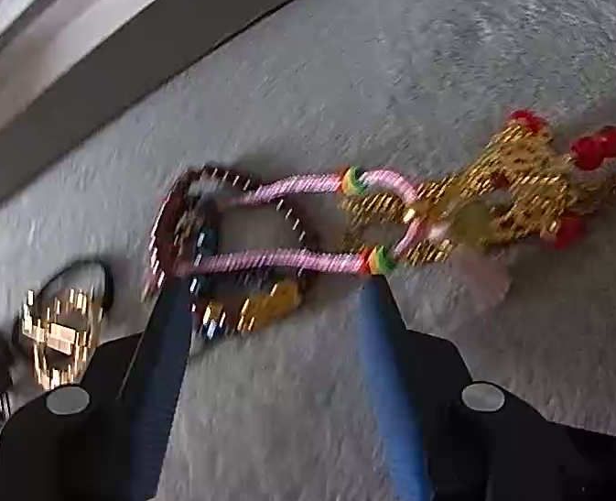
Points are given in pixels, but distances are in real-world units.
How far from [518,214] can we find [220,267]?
88mm

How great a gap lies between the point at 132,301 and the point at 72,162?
11.5 cm

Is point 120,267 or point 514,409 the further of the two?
point 120,267

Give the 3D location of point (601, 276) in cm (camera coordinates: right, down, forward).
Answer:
(6.3, 0.8, 11.0)

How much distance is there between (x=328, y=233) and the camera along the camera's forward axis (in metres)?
0.16

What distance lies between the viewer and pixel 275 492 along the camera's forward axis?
0.417ft

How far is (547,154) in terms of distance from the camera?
0.395ft

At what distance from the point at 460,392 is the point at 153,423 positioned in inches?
1.90

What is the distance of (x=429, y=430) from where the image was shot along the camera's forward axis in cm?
7.8

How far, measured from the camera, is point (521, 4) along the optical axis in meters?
0.16

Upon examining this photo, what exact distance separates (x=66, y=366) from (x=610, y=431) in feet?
0.56

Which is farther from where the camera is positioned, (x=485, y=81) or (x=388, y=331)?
(x=485, y=81)

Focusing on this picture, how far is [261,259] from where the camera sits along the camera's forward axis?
161mm

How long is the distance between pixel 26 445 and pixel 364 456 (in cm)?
7.6

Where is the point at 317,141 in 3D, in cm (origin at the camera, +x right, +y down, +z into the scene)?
(0.3, -3.5, 18.0)

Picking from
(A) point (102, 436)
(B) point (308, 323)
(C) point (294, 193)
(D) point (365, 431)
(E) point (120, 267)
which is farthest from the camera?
(E) point (120, 267)

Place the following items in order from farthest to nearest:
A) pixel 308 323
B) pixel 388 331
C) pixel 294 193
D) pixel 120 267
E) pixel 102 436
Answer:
1. pixel 120 267
2. pixel 294 193
3. pixel 308 323
4. pixel 388 331
5. pixel 102 436

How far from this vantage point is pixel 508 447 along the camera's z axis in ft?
0.23

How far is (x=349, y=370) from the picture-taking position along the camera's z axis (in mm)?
134

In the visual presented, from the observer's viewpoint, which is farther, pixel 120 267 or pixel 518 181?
pixel 120 267

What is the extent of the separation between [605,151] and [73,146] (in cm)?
24.7

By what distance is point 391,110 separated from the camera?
169 mm

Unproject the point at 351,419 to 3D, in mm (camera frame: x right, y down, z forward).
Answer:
(10, 39, 127)
